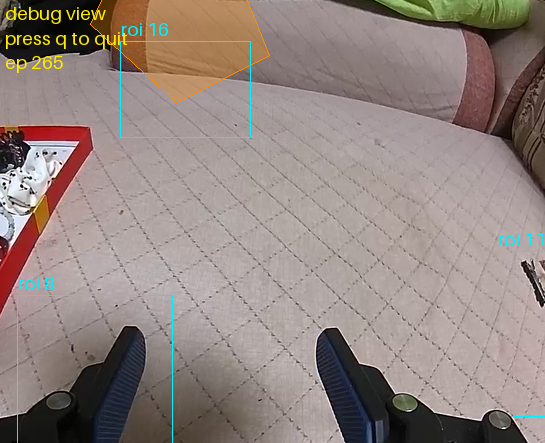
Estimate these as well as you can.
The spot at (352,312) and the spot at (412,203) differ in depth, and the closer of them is the spot at (352,312).
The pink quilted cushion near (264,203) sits 355mm from the camera.
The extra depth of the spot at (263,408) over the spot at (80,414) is 144mm.
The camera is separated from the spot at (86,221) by 298mm.
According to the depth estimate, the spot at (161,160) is 379mm from the camera.
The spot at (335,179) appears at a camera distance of 401mm.
